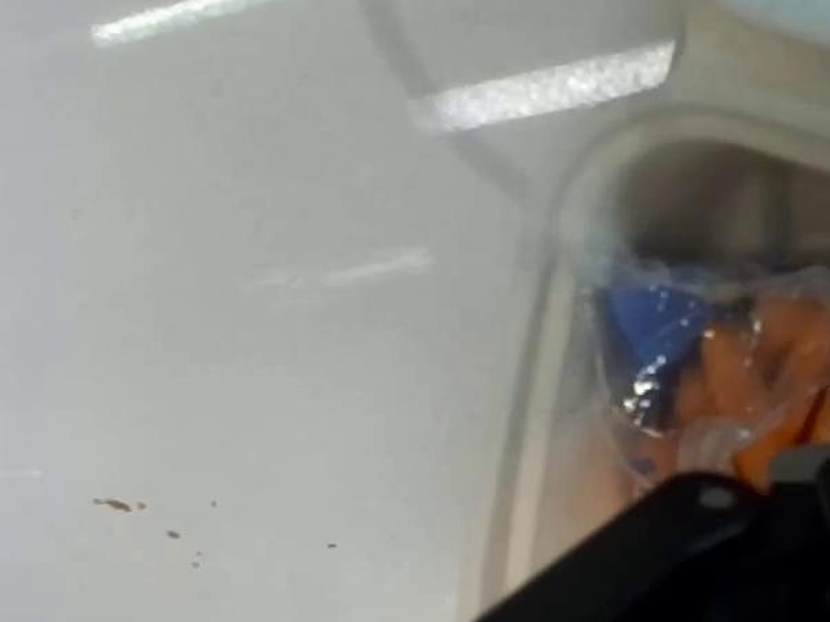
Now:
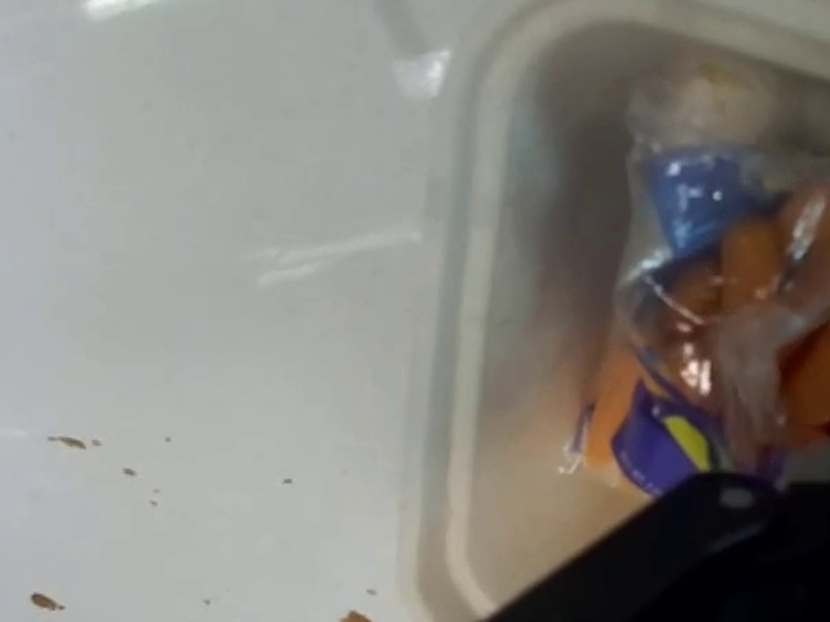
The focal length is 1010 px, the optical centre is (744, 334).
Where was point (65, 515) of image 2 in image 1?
[103, 574]
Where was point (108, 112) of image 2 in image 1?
[169, 189]
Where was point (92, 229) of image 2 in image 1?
[147, 300]
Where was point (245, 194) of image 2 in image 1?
[303, 270]
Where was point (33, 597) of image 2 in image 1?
out of view
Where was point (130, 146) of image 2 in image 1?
[189, 222]
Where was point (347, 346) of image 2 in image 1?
[398, 416]
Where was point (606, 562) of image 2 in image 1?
on the gripper
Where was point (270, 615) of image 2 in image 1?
out of view
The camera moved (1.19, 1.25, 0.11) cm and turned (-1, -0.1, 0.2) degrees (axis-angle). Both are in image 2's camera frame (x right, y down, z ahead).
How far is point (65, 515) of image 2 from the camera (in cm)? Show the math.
In image 1: (103, 574)
Lens distortion: small
Without the rotation = (103, 574) rotated by (1, 0.1, -0.2) degrees = (109, 557)
Parallax in x = 109 - 65 = 44 px
Pixels from centre = 109 - 744 = -635 px
Depth = (focal length * move right - pixels from centre * move ahead) / parallax = (1010 * 1.19 - (-635) * 0.11) / 44 = (1201.9 - (-69.85)) / 44 = 1271.75 / 44 = 28.9 cm
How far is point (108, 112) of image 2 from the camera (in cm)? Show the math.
In image 1: (169, 189)
Lens distortion: small
Without the rotation = (169, 189) rotated by (1, 0.1, -0.2) degrees = (169, 173)
Parallax in x = 169 - 108 = 61 px
Pixels from centre = 169 - 744 = -575 px
Depth = (focal length * move right - pixels from centre * move ahead) / parallax = (1010 * 1.19 - (-575) * 0.11) / 61 = (1201.9 - (-63.25)) / 61 = 1265.15 / 61 = 20.7 cm
